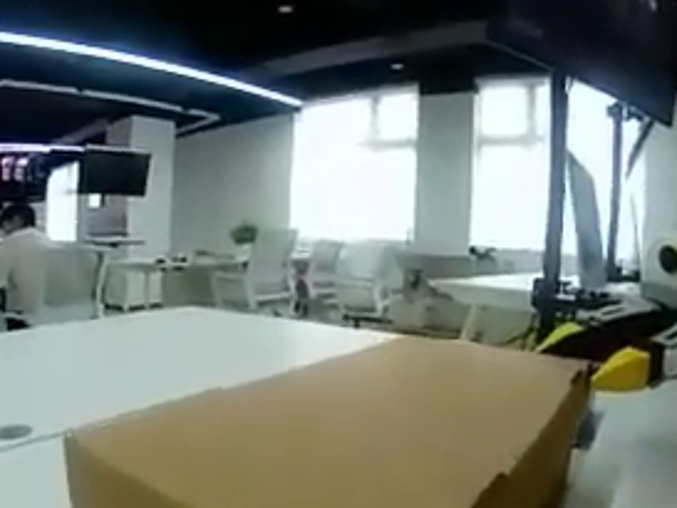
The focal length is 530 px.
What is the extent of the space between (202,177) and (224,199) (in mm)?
452

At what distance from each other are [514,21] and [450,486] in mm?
848

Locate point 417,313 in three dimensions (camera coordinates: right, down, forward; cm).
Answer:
(74.0, 54.7, 481.7)

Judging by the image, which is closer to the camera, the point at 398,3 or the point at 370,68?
the point at 398,3

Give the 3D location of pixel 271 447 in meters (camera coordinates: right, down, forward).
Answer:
(-0.024, 0.067, 0.174)

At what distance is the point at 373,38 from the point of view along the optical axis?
4.417 metres

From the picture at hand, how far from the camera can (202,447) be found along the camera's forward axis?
0.171m

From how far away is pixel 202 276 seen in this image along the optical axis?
3.975 m

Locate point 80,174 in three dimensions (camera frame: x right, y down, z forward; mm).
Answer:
(-1767, -610, 3290)

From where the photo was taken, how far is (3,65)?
3700 millimetres

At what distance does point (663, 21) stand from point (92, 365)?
1.319 m

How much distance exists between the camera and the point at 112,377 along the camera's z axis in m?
0.593

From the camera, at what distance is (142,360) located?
691 mm

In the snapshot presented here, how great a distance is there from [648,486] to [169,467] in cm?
35.8

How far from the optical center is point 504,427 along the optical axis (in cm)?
20.0

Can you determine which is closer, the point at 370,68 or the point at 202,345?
the point at 202,345

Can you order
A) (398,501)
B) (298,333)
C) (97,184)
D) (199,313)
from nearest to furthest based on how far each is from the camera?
(398,501), (298,333), (199,313), (97,184)

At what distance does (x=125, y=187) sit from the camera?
11.726 feet

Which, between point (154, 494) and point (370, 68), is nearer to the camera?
point (154, 494)

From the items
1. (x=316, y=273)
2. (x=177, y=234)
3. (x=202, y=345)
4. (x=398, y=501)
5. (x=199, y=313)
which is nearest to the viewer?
(x=398, y=501)

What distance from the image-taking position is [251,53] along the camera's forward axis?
15.398ft

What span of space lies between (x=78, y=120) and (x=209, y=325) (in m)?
5.462

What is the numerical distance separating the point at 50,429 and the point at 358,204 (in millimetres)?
5152
